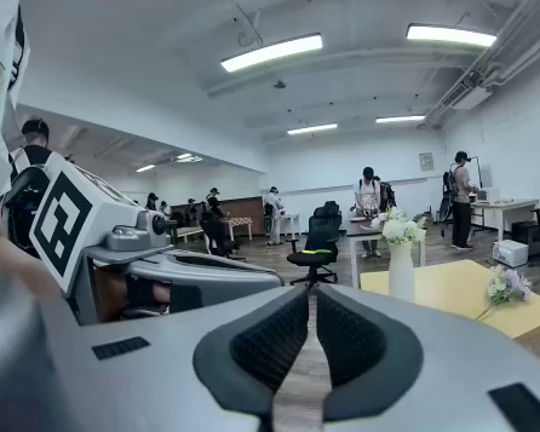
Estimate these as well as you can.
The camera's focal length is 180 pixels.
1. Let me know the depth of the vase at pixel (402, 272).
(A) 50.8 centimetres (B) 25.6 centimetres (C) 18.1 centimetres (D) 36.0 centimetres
A
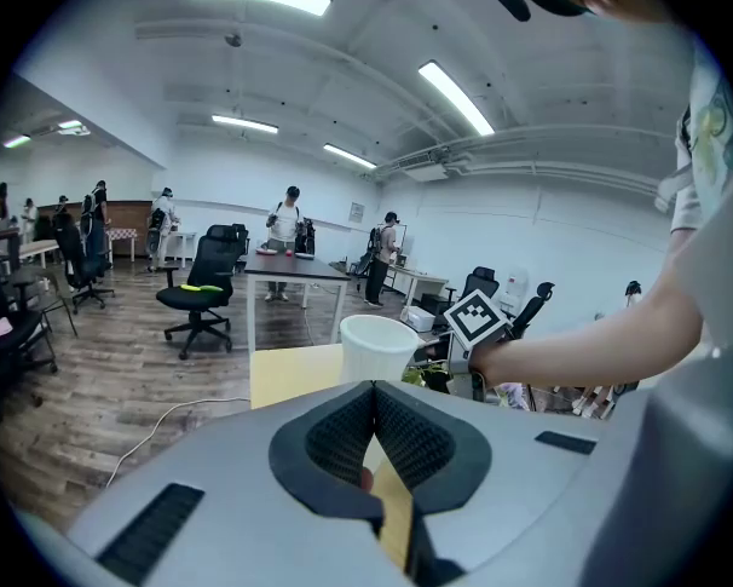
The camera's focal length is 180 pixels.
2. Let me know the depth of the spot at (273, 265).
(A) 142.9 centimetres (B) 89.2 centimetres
A
